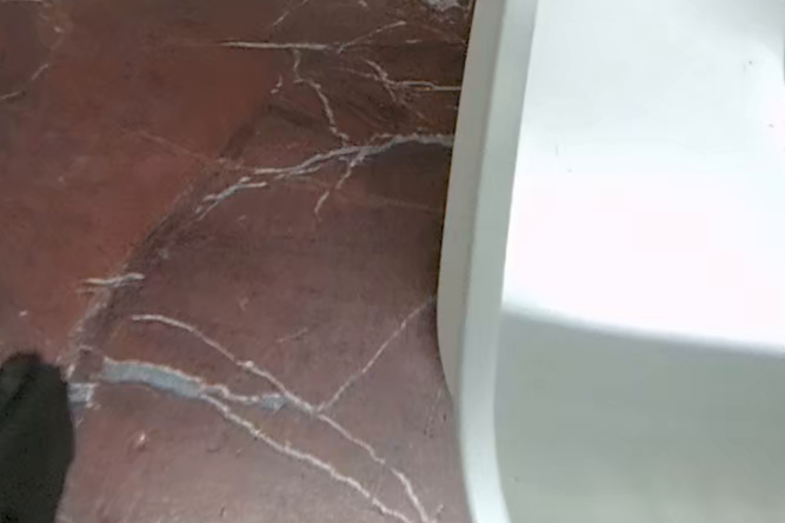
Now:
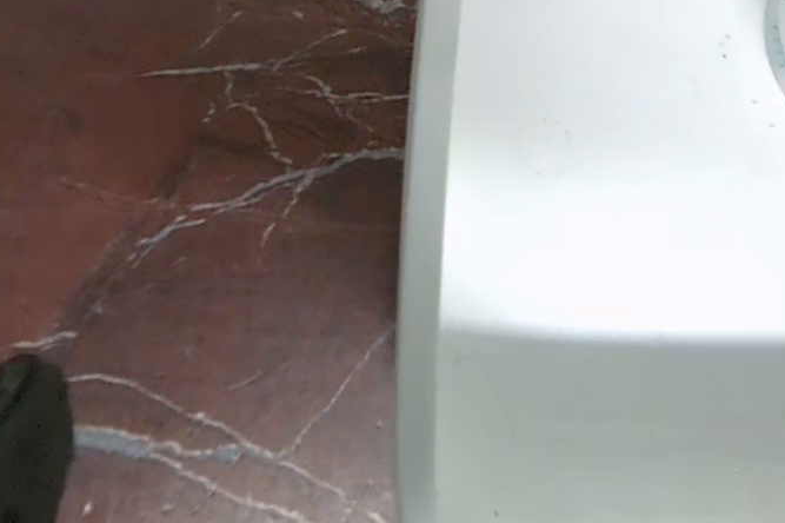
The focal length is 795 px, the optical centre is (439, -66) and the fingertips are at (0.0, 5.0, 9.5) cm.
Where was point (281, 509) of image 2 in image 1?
[316, 460]
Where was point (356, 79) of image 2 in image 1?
[410, 68]
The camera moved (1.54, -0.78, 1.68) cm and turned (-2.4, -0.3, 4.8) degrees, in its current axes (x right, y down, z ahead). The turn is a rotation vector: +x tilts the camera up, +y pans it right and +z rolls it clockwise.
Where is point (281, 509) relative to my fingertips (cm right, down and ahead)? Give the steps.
Match in image 1: (316, 460)
Lens distortion: small
Corrected for the turn = (316, 460) rotated by (2.4, 0.3, -4.8) degrees = (365, 421)
Shift in y = 421 − 509 = -88 px
Pixels from centre = 421 − (-66) = 487 px
Depth = (focal length × move down − pixels from centre × move ahead) / shift = (795 × (-0.78) − 487 × 1.68) / (-88) = (-620.1 − 818.16) / (-88) = -1438.26 / (-88) = 16.3 cm
Right of the camera ≈ -3.3 cm
Down from the camera ≈ 11.0 cm
From the fingertips = (right, down, depth) − fingertips = (-3.3, 11.0, 16.3) − (0.0, 5.0, 9.5) = (-3.3, 6.0, 6.8) cm
If I closed now, would that point be between the fingertips? no
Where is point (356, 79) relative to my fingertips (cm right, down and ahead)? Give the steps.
Match in image 1: (410, 68)
Lens distortion: small
Corrected for the turn = (410, 68) rotated by (2.4, 0.3, -4.8) degrees = (424, 36)
Shift in x = 424 − 356 = 68 px
Pixels from centre = 424 − 439 = -15 px
Depth = (focal length × move right − pixels from centre × move ahead) / shift = (795 × 1.54 − (-15) × 1.68) / 68 = (1224.3 − (-25.2)) / 68 = 1249.5 / 68 = 18.4 cm
Right of the camera ≈ -1.9 cm
Down from the camera ≈ 3.1 cm
From the fingertips = (right, down, depth) − fingertips = (-1.9, 3.1, 18.4) − (0.0, 5.0, 9.5) = (-1.9, -1.9, 8.9) cm
If I closed now, would that point be between the fingertips? no
